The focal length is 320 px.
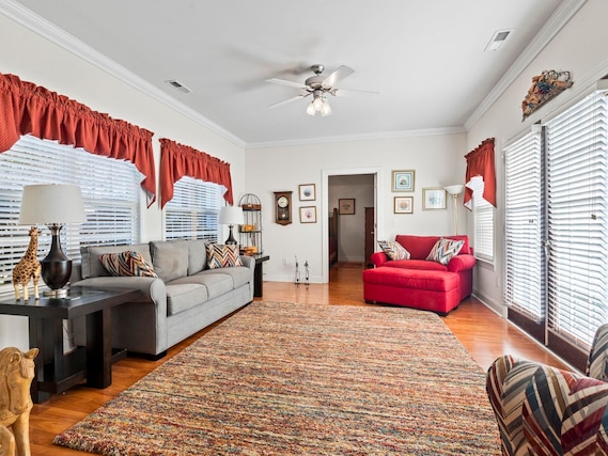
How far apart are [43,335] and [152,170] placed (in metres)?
2.18

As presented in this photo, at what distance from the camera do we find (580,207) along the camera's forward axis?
2361 mm

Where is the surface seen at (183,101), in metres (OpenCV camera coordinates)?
(-1.61, -1.68, 4.15)

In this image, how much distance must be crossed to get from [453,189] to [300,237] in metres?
2.77

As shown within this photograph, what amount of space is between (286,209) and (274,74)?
3.11 meters

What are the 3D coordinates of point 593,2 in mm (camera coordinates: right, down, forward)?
(1915, -1496, 2200)

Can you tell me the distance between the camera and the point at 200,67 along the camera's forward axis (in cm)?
322

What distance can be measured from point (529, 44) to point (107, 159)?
416 centimetres

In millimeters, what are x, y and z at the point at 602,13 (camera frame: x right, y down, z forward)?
(1897, -1371, 2119)

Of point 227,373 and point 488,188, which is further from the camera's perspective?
point 488,188

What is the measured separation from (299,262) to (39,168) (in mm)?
4393

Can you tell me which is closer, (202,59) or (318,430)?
(318,430)

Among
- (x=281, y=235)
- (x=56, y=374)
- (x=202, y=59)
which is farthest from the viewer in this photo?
(x=281, y=235)

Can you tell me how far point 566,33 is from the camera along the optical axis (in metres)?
2.51

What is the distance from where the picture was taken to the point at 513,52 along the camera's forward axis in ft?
10.2

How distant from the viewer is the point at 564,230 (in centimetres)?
259

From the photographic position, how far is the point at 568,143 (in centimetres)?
251

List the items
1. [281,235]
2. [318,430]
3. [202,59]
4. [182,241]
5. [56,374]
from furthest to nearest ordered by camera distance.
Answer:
1. [281,235]
2. [182,241]
3. [202,59]
4. [56,374]
5. [318,430]

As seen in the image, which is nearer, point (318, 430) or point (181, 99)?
point (318, 430)

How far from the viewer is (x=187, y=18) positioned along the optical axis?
2.43 m

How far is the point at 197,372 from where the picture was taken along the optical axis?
2.30 metres

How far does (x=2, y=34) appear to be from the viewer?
2.19 meters

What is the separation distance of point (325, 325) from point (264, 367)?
1.19m
